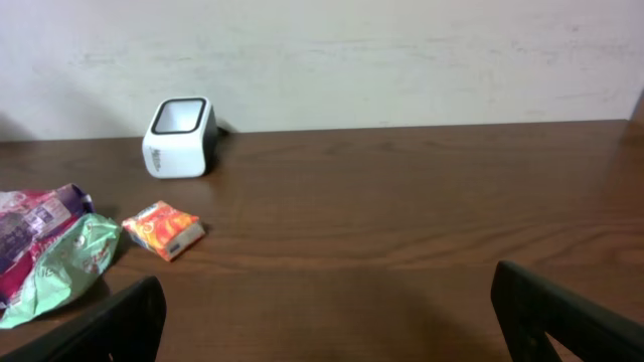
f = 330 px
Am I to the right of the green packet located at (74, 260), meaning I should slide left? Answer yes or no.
yes

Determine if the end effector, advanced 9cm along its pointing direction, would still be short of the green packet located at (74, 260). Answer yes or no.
yes

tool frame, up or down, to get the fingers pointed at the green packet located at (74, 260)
down

